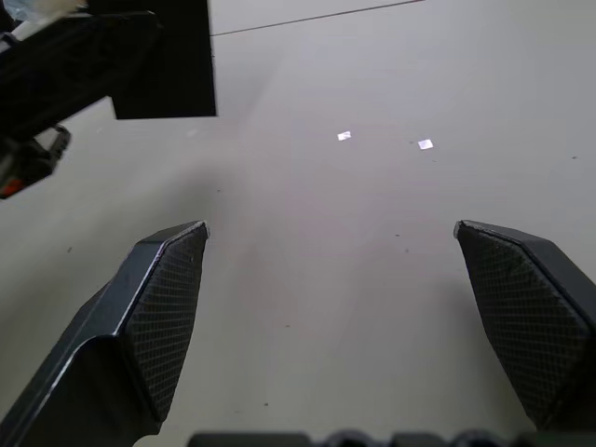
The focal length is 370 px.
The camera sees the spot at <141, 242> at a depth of 0.079 meters.
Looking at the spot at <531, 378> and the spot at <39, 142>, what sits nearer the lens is the spot at <531, 378>.
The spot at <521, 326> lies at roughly 0.071 meters from the camera.
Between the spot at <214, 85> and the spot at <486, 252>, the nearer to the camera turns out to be the spot at <486, 252>.
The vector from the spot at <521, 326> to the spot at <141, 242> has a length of 0.079 meters.
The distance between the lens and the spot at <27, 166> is 0.138 meters.
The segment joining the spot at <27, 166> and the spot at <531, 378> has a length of 0.170 meters.
